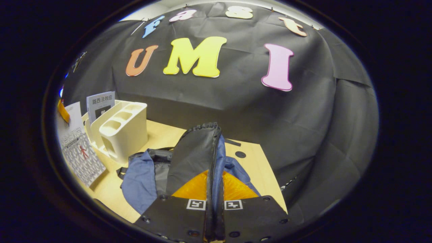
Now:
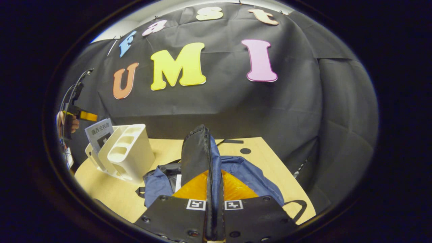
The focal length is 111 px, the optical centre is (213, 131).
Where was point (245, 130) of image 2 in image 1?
[245, 133]
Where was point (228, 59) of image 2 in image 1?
[247, 59]
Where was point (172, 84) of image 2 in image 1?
[185, 72]
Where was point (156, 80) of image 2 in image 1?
[170, 65]
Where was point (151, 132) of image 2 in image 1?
[150, 114]
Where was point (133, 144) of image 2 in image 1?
[129, 121]
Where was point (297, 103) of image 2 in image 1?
[304, 119]
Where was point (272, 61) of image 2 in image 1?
[290, 71]
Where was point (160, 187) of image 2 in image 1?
[143, 171]
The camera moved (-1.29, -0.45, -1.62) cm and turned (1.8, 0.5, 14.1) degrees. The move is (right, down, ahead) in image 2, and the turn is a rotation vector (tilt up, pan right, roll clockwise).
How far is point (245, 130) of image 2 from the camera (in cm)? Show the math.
Same point in image 1: (245, 133)
Lens distortion: small
Without the rotation = (245, 133) rotated by (-1.8, -0.5, -14.1) degrees = (244, 129)
Shift in x = 244 - 245 = -1 px, too small to triangulate
Estimated depth ≈ 62.5 cm
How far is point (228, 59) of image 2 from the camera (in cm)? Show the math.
Same point in image 1: (247, 59)
Lens distortion: too large to triangulate
Estimated depth ≈ 45.5 cm
